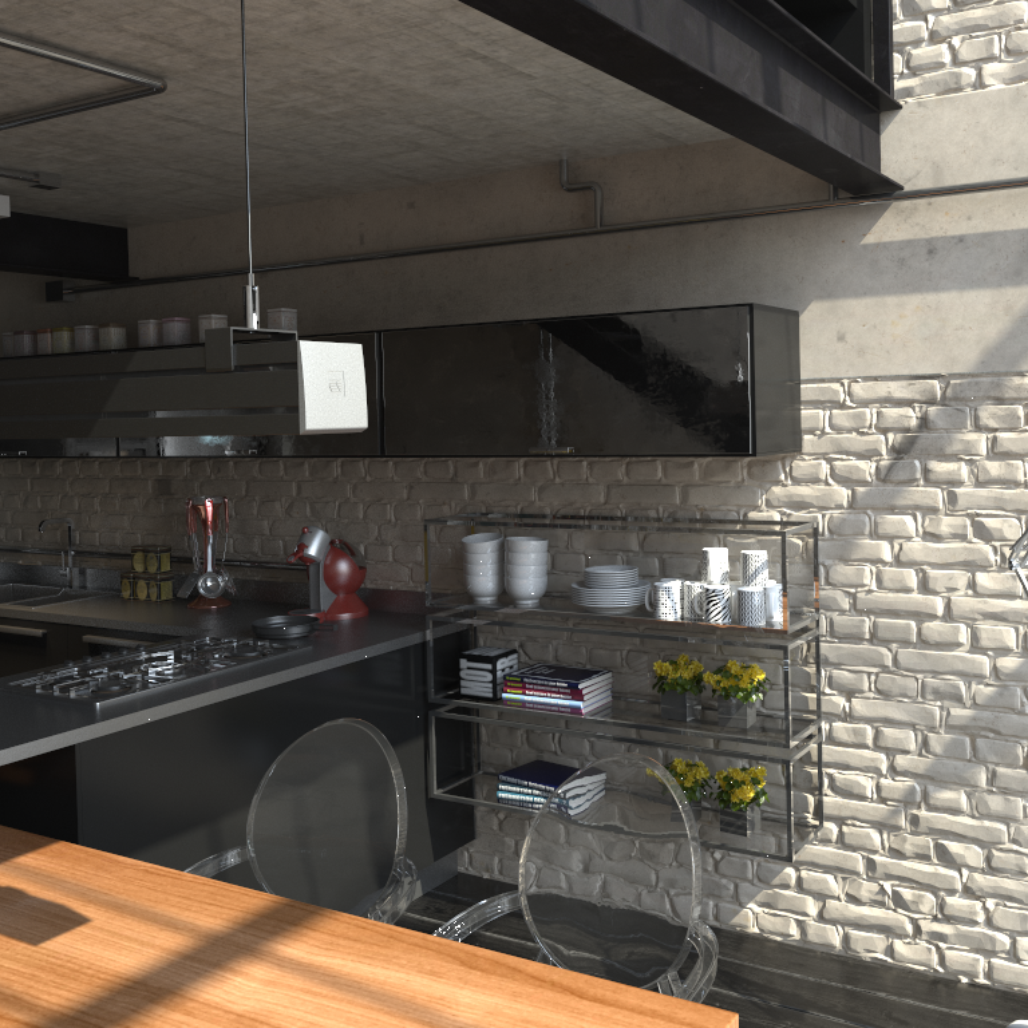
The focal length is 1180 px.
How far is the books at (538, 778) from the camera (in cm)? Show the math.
Opposite edges: (498, 778), (577, 768)
True size ≈ 26.0 cm
Apparent size = √((577 - 498)² + (778 - 768)²) = 80 px
Distance = focal length · true size / apparent size = 1180 · 26.0 / 80 = 383.5 cm
